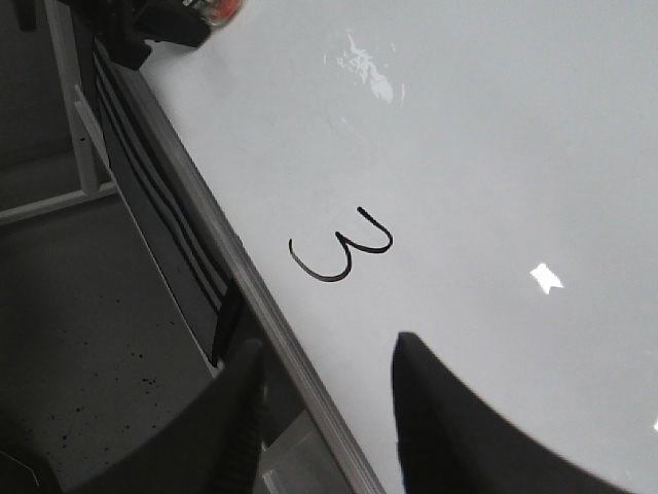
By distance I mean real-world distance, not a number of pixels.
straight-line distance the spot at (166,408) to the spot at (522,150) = 101.5 centimetres
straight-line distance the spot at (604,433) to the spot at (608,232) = 10.6 centimetres
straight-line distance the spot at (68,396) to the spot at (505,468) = 117.4 centimetres
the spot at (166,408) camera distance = 108.9 centimetres
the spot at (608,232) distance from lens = 26.6 centimetres
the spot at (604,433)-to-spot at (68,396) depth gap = 78.1 centimetres
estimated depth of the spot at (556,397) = 27.8 centimetres
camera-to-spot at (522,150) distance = 29.0 centimetres
